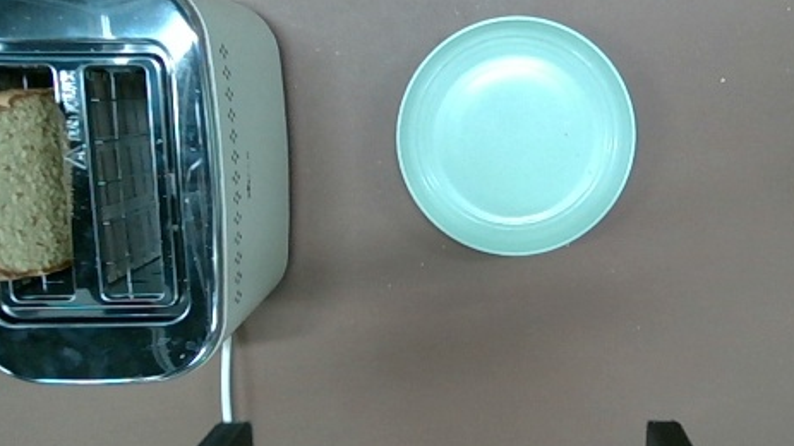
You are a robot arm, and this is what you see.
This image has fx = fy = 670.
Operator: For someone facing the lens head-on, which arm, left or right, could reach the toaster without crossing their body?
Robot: right
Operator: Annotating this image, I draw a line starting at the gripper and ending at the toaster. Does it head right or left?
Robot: left
